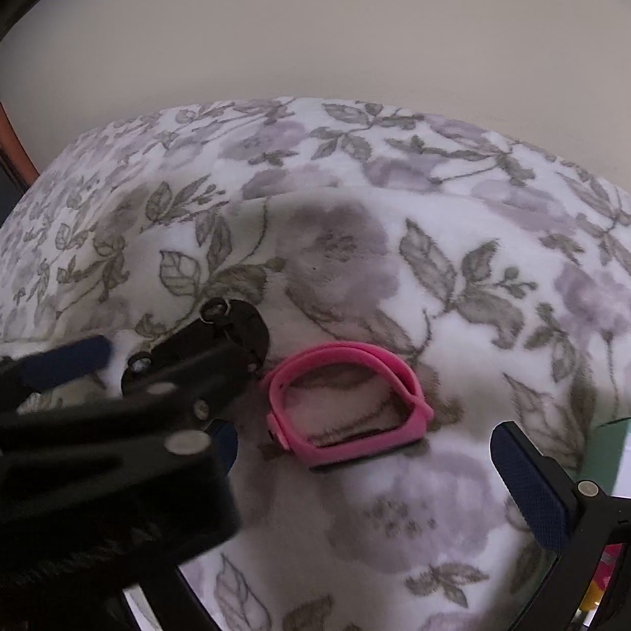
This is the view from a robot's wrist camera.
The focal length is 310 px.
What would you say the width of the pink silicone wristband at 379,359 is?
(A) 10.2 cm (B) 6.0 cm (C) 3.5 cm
B
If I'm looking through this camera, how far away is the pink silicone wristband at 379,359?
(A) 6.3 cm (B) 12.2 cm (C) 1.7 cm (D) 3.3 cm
B
